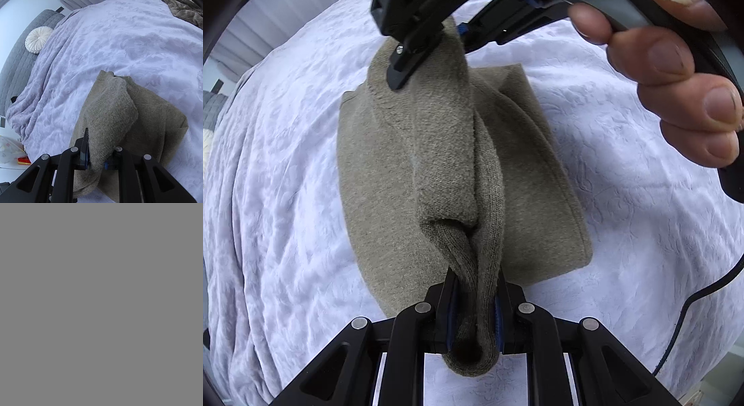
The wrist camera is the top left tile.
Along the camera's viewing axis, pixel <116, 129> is 3.5 inches out.
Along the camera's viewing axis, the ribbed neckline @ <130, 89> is 8.3 inches out.
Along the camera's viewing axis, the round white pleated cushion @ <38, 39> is 27.3 inches out.
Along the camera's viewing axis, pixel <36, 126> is 19.8 inches out.
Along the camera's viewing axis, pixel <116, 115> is 3.7 inches out.
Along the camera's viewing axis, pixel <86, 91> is 12.0 inches out.
